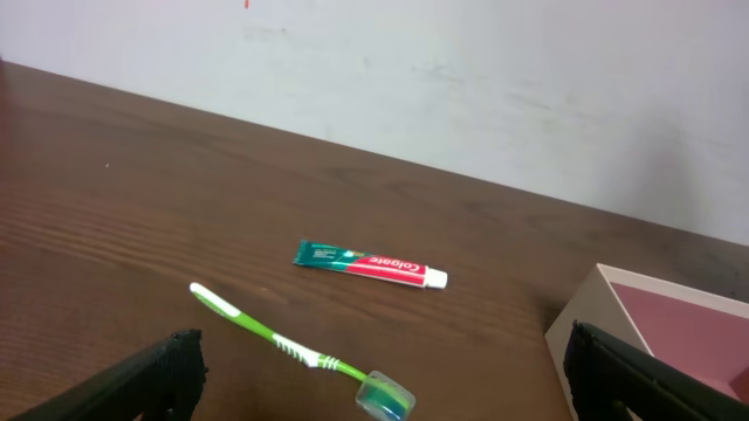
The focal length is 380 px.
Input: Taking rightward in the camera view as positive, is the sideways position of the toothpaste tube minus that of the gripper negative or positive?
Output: negative
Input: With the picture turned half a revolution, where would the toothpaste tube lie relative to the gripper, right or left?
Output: right
